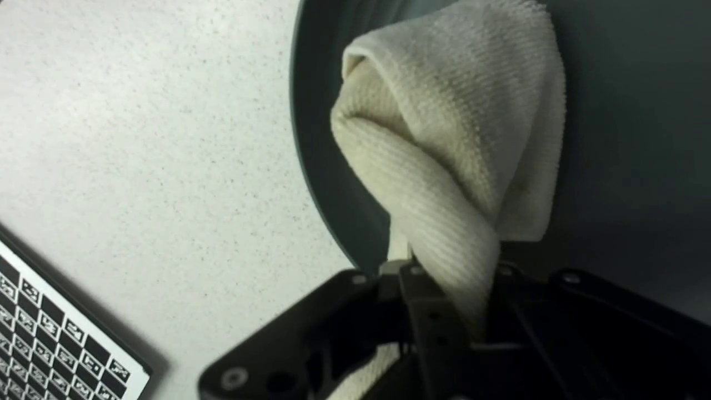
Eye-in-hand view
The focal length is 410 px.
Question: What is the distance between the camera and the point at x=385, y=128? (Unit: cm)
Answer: ~13.3 cm

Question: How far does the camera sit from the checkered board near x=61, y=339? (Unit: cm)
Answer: ~43.1 cm

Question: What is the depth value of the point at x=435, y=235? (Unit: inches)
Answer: ~4.8 in

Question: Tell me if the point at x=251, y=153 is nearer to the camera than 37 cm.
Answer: yes

